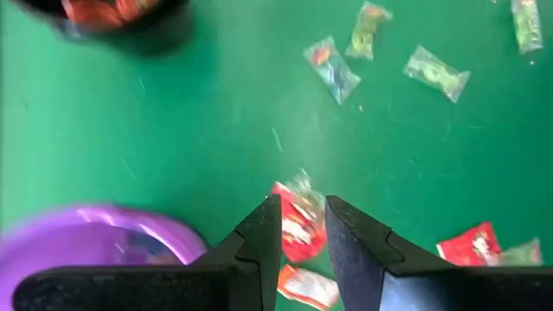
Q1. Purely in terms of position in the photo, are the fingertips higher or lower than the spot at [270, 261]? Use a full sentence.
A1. In the photo, the fingertips appear higher than the spot at [270, 261].

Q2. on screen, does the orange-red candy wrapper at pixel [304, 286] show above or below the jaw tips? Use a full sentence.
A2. The orange-red candy wrapper at pixel [304, 286] appears below the jaw tips in the picture.

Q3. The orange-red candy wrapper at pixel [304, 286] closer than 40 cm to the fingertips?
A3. Yep

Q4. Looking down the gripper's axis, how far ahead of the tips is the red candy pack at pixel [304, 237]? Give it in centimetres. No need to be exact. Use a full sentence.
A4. Counting only the direction the gripper points, the red candy pack at pixel [304, 237] is ahead of the jaw tips by 17 cm.

